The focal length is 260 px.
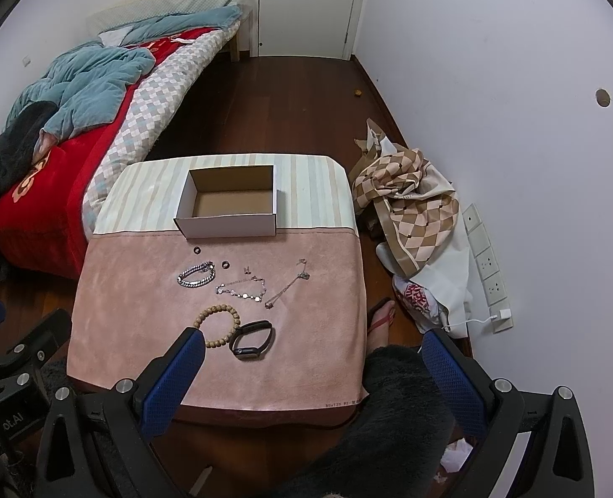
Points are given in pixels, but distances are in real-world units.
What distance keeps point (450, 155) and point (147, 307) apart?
1.092 meters

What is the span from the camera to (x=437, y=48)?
0.772m

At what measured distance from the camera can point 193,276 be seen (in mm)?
432

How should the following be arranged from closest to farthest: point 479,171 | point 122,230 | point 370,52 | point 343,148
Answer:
1. point 122,230
2. point 479,171
3. point 343,148
4. point 370,52

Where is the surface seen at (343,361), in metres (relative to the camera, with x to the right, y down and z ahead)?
(0.059, 0.180, 0.385)

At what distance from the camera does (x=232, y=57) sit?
1790 millimetres

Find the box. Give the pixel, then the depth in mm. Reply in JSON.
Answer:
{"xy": [232, 226], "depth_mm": 445}

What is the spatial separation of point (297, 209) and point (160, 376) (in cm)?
46.4

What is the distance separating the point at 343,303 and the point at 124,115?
0.877 m

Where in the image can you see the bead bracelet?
(219, 323)

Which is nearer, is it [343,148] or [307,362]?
[307,362]

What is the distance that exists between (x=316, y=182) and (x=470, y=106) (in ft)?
2.270

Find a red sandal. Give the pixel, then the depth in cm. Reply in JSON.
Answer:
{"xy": [382, 321], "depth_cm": 84.5}

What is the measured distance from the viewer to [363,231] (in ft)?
3.370

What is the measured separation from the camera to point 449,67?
74.0 centimetres

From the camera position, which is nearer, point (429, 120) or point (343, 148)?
point (429, 120)

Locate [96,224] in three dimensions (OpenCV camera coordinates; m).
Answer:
(-0.498, -0.061, 0.463)

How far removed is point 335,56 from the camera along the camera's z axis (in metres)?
1.954

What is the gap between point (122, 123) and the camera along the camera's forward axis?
603 millimetres

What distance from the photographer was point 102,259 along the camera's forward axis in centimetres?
42.7
